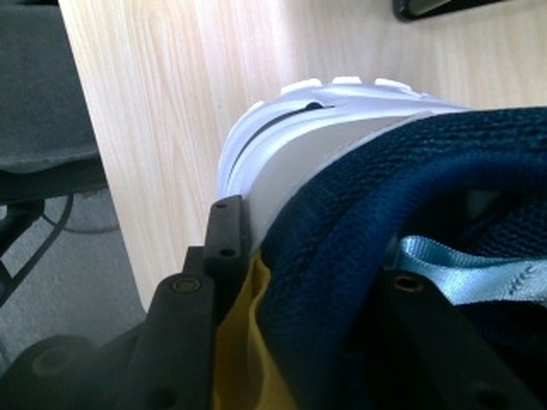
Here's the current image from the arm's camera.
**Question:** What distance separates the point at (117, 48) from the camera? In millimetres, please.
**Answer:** 294 mm, roughly.

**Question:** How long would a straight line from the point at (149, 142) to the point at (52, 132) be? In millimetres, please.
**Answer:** Roughly 157 mm.

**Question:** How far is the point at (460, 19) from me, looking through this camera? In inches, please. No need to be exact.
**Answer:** I'd say 12 in.

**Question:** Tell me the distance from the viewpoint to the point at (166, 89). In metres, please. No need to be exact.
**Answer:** About 0.31 m from the camera.

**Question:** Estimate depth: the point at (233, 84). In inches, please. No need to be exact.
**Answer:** 12 in, roughly.

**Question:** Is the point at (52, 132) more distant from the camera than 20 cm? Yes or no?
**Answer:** Yes.

